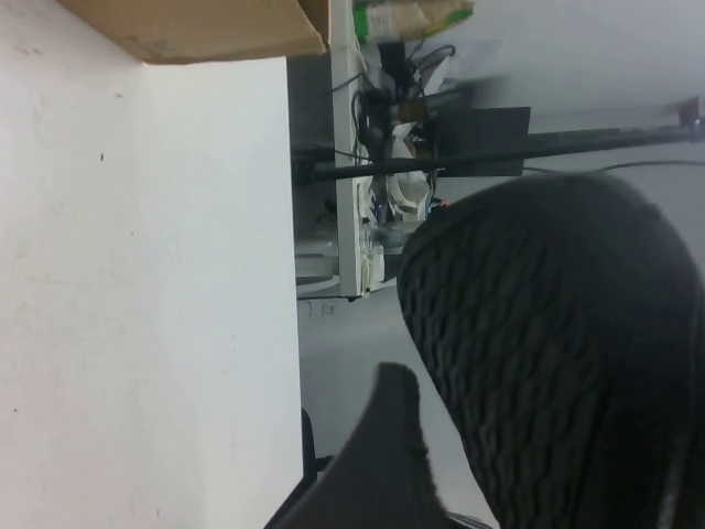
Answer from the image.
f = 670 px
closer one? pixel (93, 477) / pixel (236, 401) pixel (93, 477)
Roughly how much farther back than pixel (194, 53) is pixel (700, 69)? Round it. 1.39 meters
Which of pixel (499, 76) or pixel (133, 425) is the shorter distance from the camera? pixel (133, 425)
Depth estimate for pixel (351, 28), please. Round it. 1.33 meters
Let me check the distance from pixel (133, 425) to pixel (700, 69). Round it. 1.88 meters
